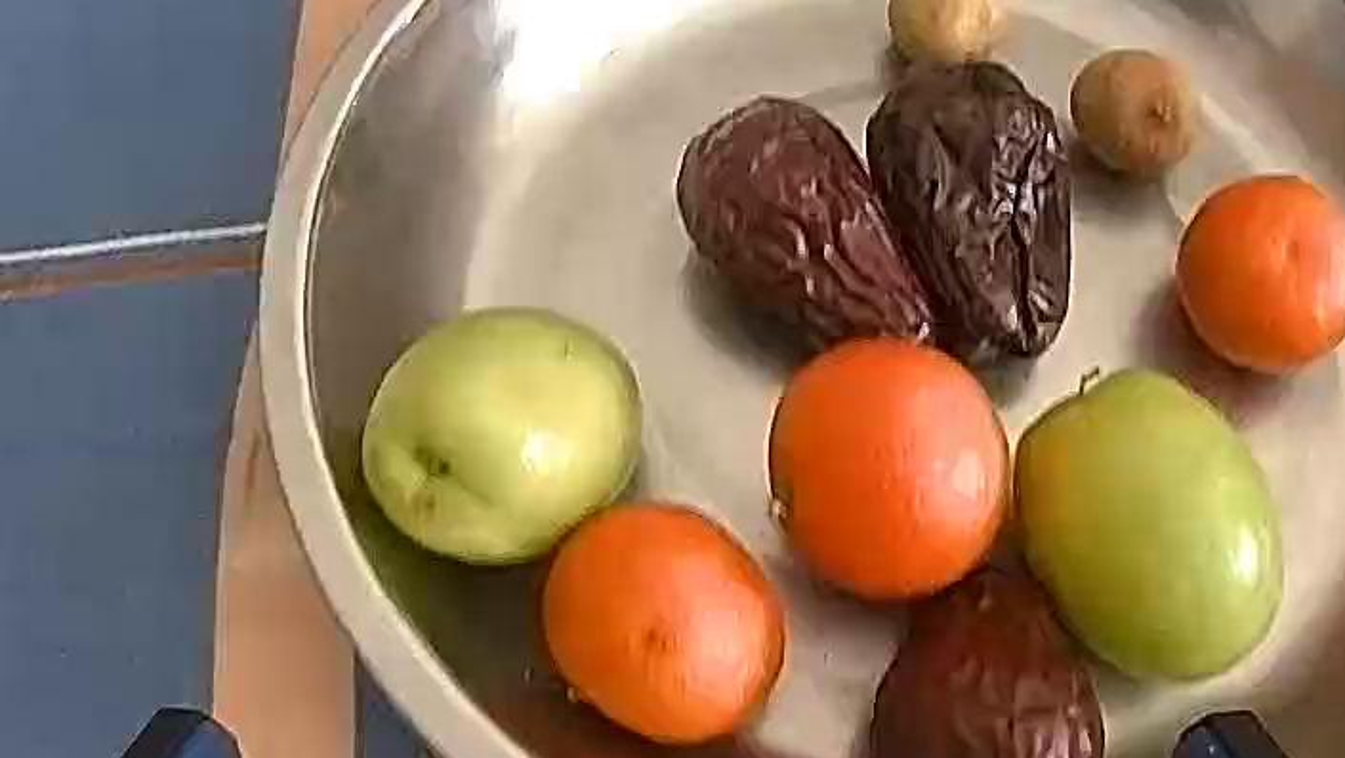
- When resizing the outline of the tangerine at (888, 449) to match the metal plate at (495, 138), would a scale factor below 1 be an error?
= yes
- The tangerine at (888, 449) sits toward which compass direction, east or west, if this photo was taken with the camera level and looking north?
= east
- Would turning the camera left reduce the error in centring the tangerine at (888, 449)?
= no
